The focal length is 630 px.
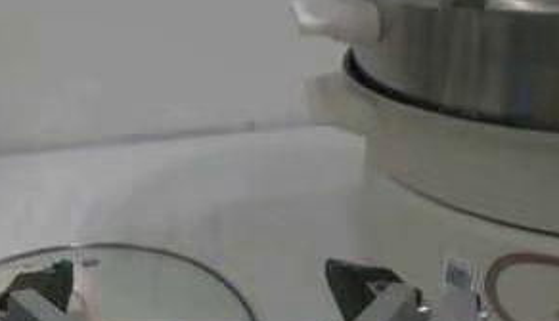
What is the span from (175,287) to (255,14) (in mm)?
350

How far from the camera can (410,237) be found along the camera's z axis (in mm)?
400

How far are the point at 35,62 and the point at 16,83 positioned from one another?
0.036 m

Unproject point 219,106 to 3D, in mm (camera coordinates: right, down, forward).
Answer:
(-72, -64, 733)

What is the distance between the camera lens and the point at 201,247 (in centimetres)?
51.6

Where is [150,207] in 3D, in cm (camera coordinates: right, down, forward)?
(-12.2, 4.4, 58.2)

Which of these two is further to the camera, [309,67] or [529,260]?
[309,67]

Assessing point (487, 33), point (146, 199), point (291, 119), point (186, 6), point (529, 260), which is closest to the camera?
point (487, 33)

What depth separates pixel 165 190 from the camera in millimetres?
614

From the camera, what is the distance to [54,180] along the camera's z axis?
64.6cm

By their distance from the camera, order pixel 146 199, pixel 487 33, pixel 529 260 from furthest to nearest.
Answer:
pixel 146 199 → pixel 529 260 → pixel 487 33

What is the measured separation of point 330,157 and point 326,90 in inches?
9.37

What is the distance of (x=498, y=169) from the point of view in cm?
33.7

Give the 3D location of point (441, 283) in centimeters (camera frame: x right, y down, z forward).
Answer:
(9.0, 7.0, 38.6)

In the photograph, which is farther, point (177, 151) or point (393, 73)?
point (177, 151)

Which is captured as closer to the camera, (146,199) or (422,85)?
(422,85)

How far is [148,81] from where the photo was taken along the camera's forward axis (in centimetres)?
71.1

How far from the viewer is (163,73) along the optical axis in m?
0.710

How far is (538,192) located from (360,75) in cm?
12.8

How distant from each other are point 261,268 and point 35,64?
1.259ft

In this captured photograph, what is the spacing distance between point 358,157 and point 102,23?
314mm

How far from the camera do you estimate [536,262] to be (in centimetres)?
34.4

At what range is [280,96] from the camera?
2.416 feet
